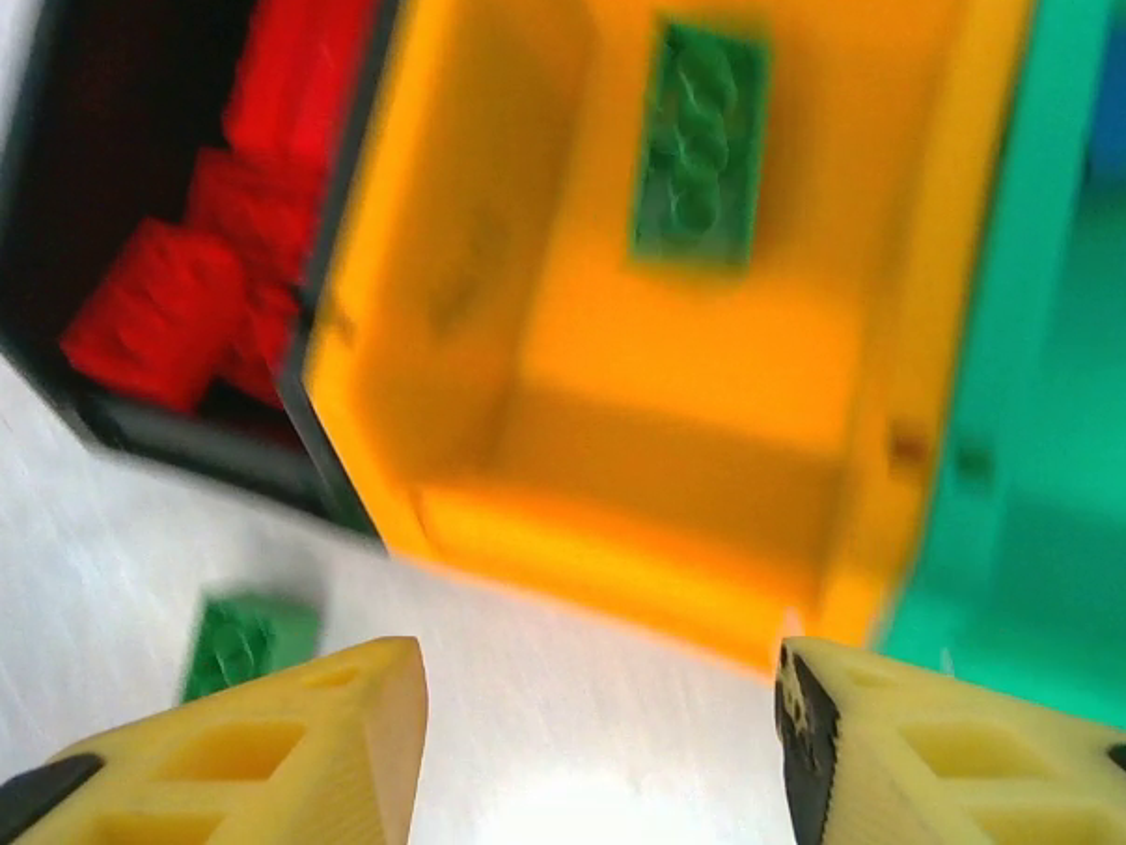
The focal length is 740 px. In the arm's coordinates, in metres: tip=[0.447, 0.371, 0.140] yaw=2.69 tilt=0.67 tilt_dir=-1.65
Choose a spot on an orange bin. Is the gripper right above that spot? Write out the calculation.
Orange bin: pixel (560, 510)
Going straight down, the gripper lands at: (690, 606)
Gap right in the picture ≈ -0.036 m
Gap up in the picture ≈ 0.021 m
Picture right, in the arm's axes = (cos(yaw), sin(yaw)) = (cos(2.69), sin(2.69)) = (-0.900, 0.436)
Picture up, in the arm's axes = (-sin(yaw), cos(yaw)) = (-0.436, -0.900)
Move = gap right × picture right + gap up × picture up = -0.036 × (-0.900, 0.436) + 0.021 × (-0.436, -0.900) = (0.023, -0.035) m
New position = tip + move = (0.447, 0.371) + (0.023, -0.035) = (0.470, 0.336) m
Length of the move = √(0.023² + (-0.035)²) = 0.042 m
Lined up (within 0.02 m)? 0.042 ≥ 0.02, so no
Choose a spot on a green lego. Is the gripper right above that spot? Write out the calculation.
Green lego: pixel (700, 137)
Going straight down, the gripper lands at: (690, 606)
Gap right in the picture ≈ 0.004 m
Gap up in the picture ≈ 0.118 m
Picture right, in the arm's axes = (cos(yaw), sin(yaw)) = (cos(2.69), sin(2.69)) = (-0.900, 0.436)
Picture up, in the arm's axes = (-sin(yaw), cos(yaw)) = (-0.436, -0.900)
Move = gap right × picture right + gap up × picture up = 0.004 × (-0.900, 0.436) + 0.118 × (-0.436, -0.900) = (-0.055, -0.104) m
New position = tip + move = (0.447, 0.371) + (-0.055, -0.104) = (0.392, 0.267) m
Length of the move = √((-0.055)² + (-0.104)²) = 0.118 m
Lined up (within 0.02 m)? 0.118 ≥ 0.02, so no
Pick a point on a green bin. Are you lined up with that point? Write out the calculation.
Green bin: pixel (1100, 435)
Going straight down, the gripper lands at: (690, 606)
Gap right in the picture ≈ 0.095 m
Gap up in the picture ≈ 0.037 m
Picture right, in the arm's axes = (cos(yaw), sin(yaw)) = (cos(2.69), sin(2.69)) = (-0.900, 0.436)
Picture up, in the arm's axes = (-sin(yaw), cos(yaw)) = (-0.436, -0.900)
Move = gap right × picture right + gap up × picture up = 0.095 × (-0.900, 0.436) + 0.037 × (-0.436, -0.900) = (-0.102, 0.008) m
New position = tip + move = (0.447, 0.371) + (-0.102, 0.008) = (0.345, 0.379) m
Length of the move = √((-0.102)² + 0.008²) = 0.102 m
Lined up (within 0.02 m)? 0.102 ≥ 0.02, so no
